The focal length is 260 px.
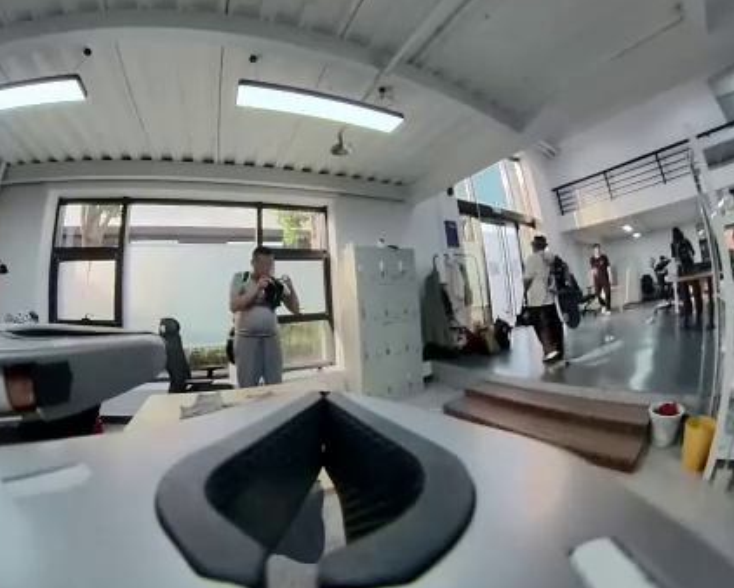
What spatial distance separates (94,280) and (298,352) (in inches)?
101.75

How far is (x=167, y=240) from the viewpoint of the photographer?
2439 mm

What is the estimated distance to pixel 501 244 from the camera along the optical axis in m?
5.278

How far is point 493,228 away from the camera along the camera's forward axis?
5.175 meters

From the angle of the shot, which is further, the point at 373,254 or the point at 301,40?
the point at 373,254

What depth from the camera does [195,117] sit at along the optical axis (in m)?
1.593

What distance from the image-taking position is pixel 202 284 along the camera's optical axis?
2639 mm

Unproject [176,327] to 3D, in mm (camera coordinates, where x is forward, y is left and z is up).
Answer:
(2056, 1751, -355)

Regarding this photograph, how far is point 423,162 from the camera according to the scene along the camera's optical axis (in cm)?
298.1

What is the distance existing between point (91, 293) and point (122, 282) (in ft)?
1.350

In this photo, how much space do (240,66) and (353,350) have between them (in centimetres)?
272.5

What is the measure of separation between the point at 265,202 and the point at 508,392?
3407 mm

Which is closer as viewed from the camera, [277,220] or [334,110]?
[334,110]

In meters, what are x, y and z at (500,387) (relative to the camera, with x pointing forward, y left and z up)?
(2.502, -1.337, -0.937)

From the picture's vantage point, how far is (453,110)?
6.493 feet

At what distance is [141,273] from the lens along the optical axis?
228.0 cm

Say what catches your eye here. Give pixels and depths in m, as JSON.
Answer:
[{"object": "table", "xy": [166, 404], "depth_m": 1.022}]
